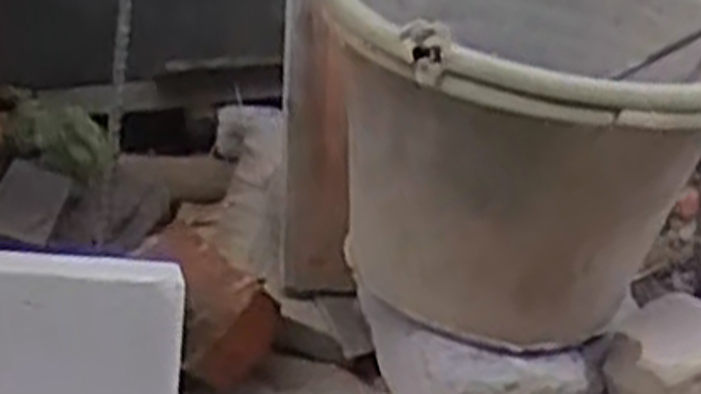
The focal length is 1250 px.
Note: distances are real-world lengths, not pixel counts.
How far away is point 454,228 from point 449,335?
0.079 meters

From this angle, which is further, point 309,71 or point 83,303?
point 309,71

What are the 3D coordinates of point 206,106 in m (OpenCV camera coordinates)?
(-0.143, -0.090, 1.255)

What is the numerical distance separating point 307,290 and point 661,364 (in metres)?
0.280

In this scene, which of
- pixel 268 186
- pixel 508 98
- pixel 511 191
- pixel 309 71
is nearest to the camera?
pixel 508 98

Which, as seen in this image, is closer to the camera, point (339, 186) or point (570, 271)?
point (570, 271)

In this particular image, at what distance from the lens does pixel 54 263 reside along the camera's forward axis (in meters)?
0.793

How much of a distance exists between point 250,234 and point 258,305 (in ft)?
0.467

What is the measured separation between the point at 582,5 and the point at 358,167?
215 millimetres

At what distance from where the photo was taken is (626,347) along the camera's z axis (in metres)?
0.833

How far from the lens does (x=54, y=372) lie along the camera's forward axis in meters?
0.806

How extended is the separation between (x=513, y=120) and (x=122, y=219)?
0.459 m

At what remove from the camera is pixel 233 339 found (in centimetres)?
86.1

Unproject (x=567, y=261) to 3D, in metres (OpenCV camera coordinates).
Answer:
(0.140, 0.042, 0.808)

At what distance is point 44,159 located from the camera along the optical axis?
113.1cm

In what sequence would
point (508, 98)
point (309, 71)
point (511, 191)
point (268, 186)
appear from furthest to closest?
point (268, 186)
point (309, 71)
point (511, 191)
point (508, 98)

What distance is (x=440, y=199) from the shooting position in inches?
32.06

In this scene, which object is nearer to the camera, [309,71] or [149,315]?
[149,315]

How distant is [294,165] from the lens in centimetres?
97.5

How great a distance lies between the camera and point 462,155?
798 mm

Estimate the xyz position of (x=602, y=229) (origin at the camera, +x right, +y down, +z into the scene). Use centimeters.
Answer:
(16.1, 2.1, 79.9)

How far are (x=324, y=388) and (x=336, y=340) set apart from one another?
37 mm

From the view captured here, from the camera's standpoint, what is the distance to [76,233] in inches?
43.63
